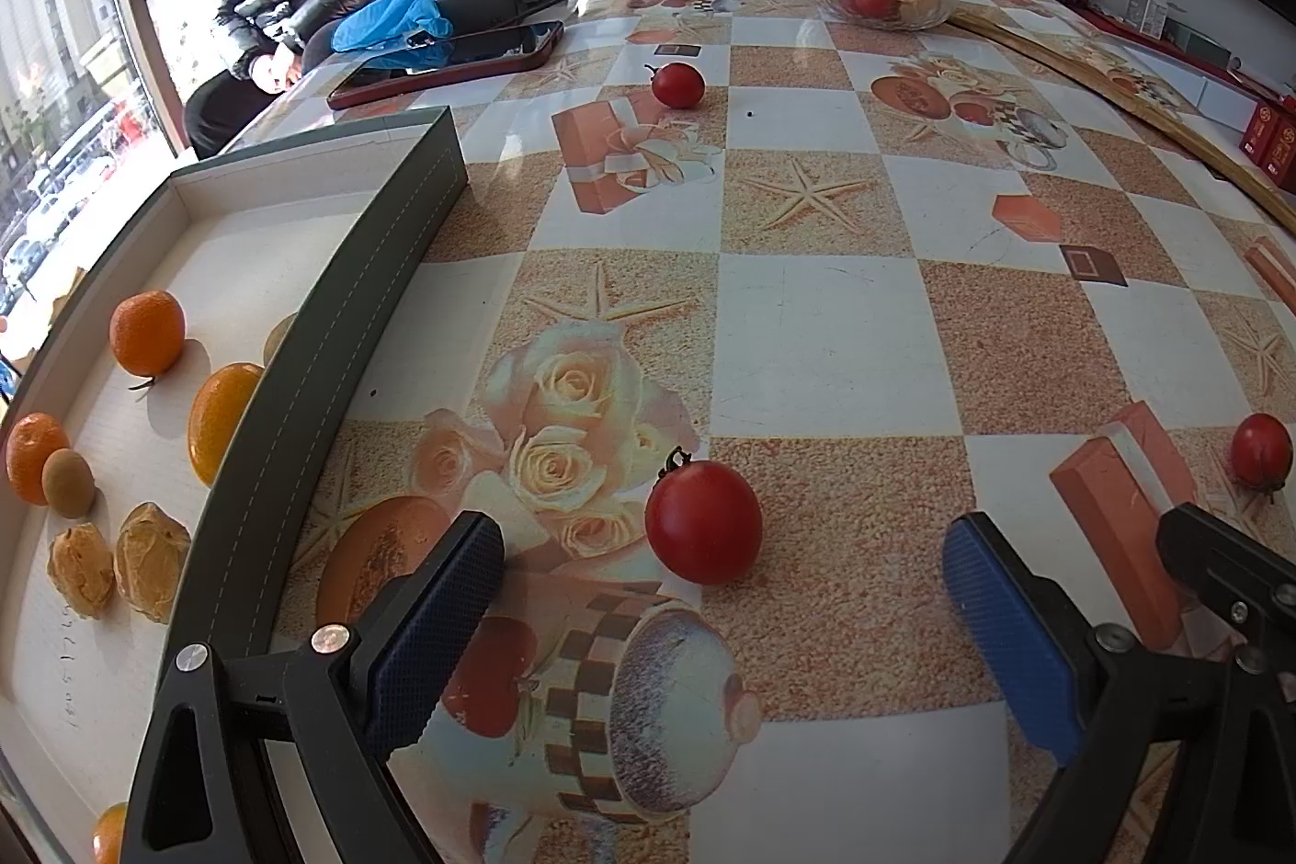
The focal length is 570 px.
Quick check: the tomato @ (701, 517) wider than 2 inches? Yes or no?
no
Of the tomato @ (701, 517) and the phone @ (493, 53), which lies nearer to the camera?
the tomato
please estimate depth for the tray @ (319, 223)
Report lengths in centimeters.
around 19.1 centimeters
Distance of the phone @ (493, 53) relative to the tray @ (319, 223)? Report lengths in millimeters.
around 170 millimeters
